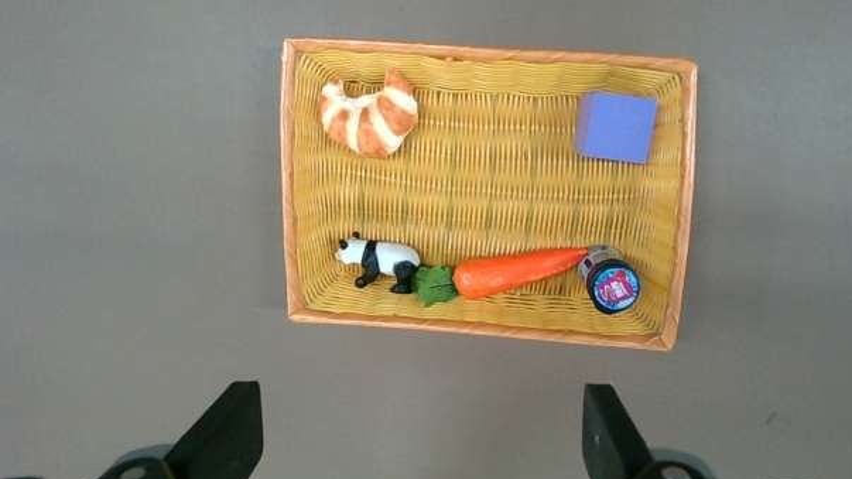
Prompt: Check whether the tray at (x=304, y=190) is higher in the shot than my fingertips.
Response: Yes.

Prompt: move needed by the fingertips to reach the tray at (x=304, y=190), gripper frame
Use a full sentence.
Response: You'd move 14.8 cm to the left, 4.7 cm up and 40.7 cm forward.

